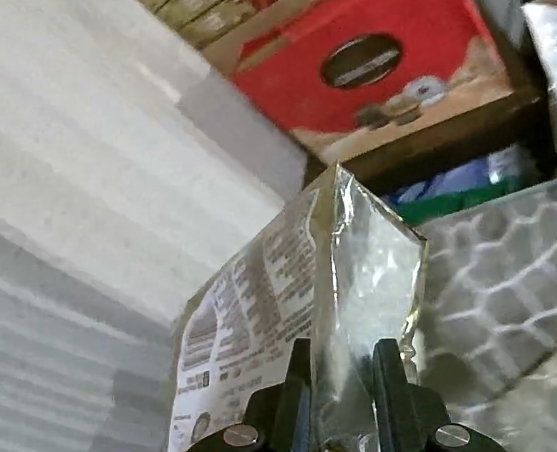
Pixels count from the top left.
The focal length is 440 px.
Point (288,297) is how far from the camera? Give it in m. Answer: ~0.133 m
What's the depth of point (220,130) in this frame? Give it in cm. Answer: ~69.0 cm
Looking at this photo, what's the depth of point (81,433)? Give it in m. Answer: ~0.524 m
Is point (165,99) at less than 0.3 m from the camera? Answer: Nope
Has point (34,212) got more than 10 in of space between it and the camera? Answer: Yep
